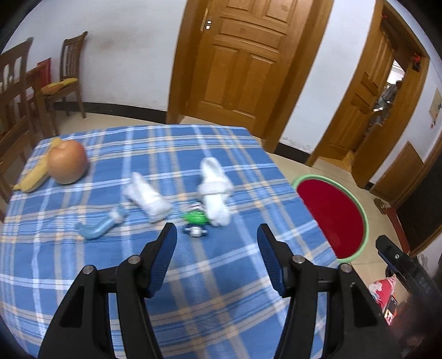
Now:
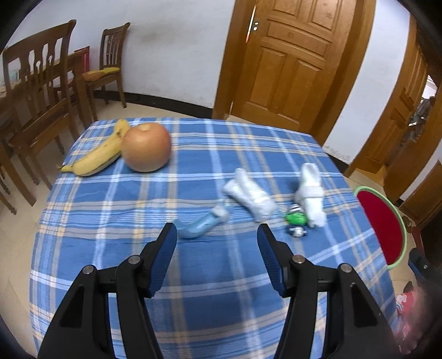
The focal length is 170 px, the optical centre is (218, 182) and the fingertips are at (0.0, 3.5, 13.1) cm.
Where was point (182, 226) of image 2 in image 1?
[86, 229]
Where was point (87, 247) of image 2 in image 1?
[29, 249]
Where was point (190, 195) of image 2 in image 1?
[97, 201]
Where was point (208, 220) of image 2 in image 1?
[106, 223]
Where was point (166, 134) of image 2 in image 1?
[80, 149]
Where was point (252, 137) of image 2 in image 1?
[171, 137]
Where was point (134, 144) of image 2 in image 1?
[53, 162]
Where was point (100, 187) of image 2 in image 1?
[38, 200]
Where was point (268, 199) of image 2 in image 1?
[159, 200]
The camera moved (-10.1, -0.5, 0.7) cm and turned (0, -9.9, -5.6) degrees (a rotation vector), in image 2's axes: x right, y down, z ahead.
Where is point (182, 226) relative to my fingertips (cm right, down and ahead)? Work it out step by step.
In image 1: (86, 229)
Lens distortion: too large to triangulate
Depth by eye ~ 18.0 cm
Right of the camera ~ -4.0 cm
Down from the camera ~ 4.8 cm
Offset = (right, down, depth) - fingertips = (-4.0, 4.8, 18.0) - (0.0, 3.5, 13.1) = (-4.0, 1.3, 4.9) cm
Between the fingers? no
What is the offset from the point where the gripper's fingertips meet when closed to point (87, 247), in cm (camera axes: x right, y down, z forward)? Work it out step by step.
In image 1: (29, 249)
Lens distortion: too large to triangulate
Depth by eye ~ 13.9 cm
Right of the camera ~ -14.8 cm
Down from the camera ~ 7.3 cm
Offset = (right, down, depth) - fingertips = (-14.8, 7.3, 13.9) - (0.0, 3.5, 13.1) = (-14.8, 3.8, 0.8) cm
Between the fingers? no
